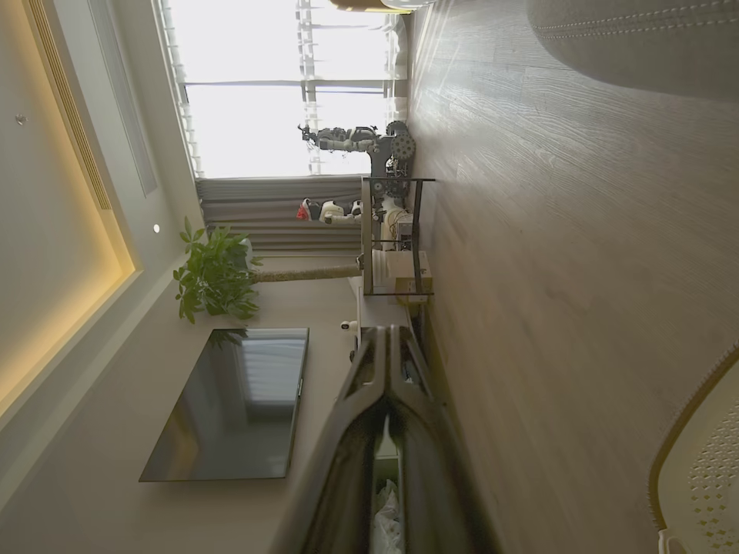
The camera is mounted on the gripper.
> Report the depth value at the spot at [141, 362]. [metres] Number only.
3.03
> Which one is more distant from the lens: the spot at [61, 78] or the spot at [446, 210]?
spot at [61, 78]
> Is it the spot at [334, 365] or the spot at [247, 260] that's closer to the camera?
spot at [334, 365]
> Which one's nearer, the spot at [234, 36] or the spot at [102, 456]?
spot at [102, 456]
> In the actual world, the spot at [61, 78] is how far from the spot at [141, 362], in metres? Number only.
2.15
